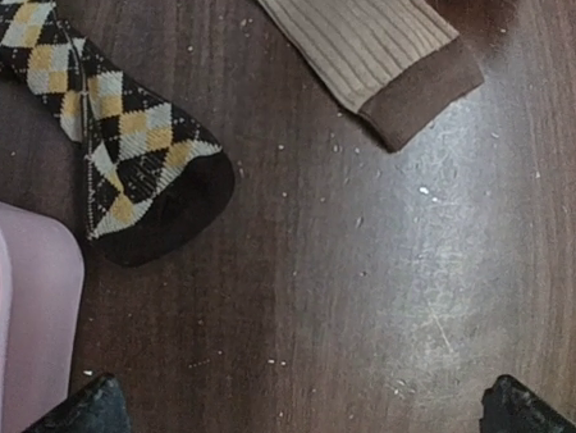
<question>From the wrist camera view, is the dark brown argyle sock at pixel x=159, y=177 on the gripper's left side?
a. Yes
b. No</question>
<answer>a.</answer>
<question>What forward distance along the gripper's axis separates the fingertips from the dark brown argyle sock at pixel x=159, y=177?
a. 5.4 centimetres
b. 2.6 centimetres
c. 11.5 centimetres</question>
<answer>c.</answer>
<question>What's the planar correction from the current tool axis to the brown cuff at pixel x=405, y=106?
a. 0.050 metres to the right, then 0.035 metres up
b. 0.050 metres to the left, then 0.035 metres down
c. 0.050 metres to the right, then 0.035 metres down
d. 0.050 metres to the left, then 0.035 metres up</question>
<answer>a.</answer>
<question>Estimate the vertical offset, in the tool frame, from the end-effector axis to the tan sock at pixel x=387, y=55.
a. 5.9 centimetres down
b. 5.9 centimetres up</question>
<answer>b.</answer>
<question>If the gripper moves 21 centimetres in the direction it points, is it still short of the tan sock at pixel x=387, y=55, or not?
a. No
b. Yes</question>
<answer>a.</answer>
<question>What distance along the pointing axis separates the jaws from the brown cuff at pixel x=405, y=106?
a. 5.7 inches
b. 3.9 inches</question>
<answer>a.</answer>
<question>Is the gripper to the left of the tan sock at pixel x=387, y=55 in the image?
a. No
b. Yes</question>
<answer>b.</answer>
